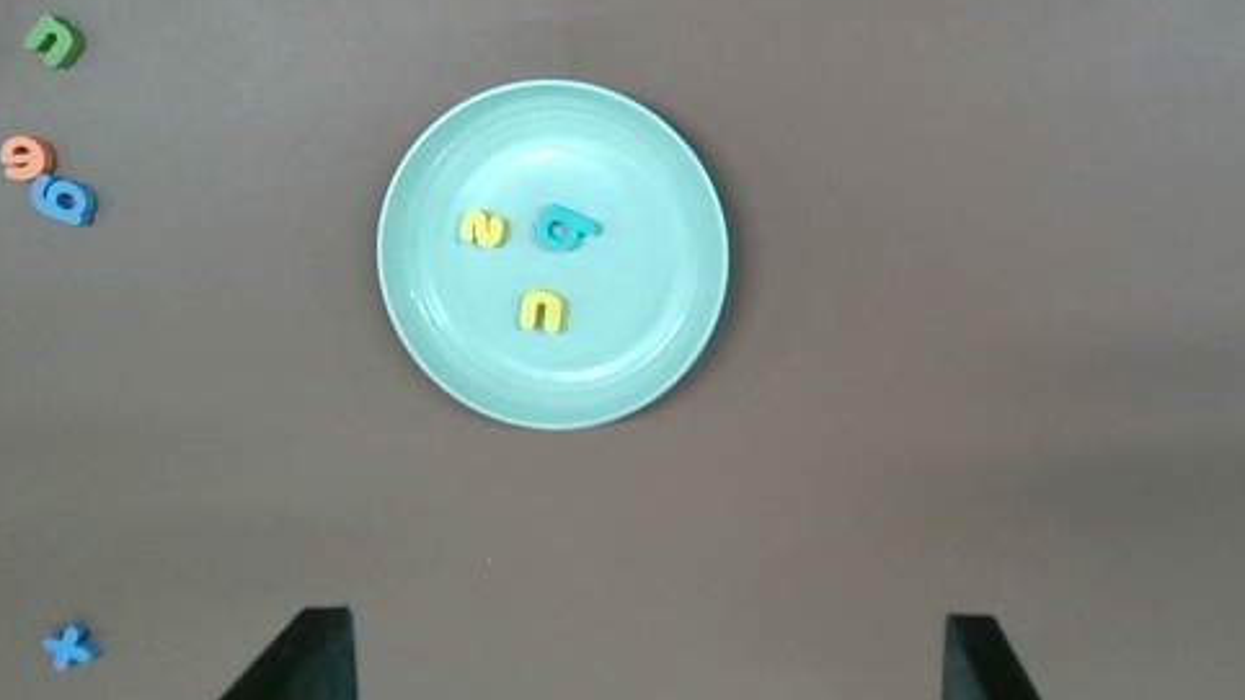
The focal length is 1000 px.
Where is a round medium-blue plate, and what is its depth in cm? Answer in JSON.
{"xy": [634, 282], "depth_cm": 58.6}
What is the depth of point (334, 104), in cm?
58.1
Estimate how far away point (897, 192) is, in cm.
58.4
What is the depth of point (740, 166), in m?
0.583
